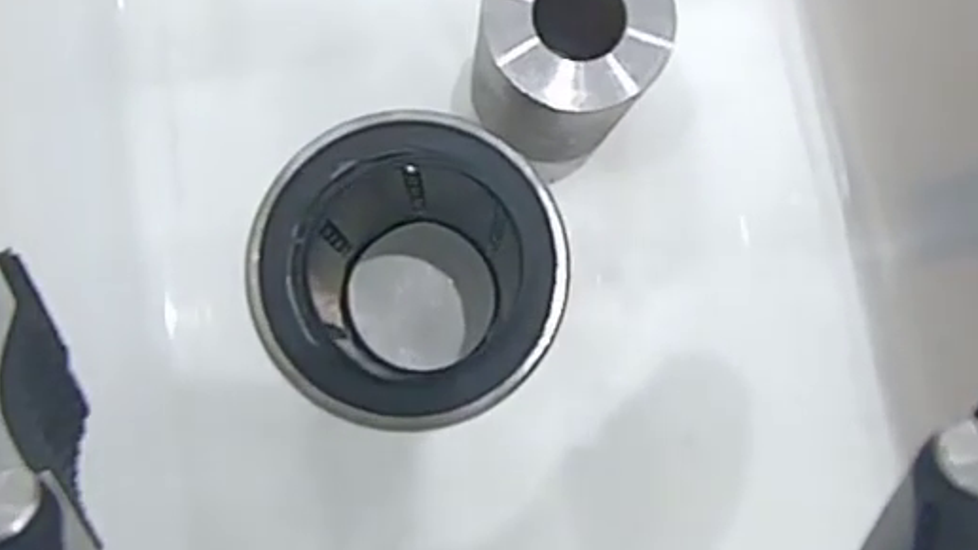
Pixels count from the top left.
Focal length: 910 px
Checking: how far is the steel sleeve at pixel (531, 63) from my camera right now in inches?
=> approximately 6.7 in
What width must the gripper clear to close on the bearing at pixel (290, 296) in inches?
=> approximately 2.0 in
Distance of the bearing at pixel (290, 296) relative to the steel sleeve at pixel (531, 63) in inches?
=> approximately 2.5 in
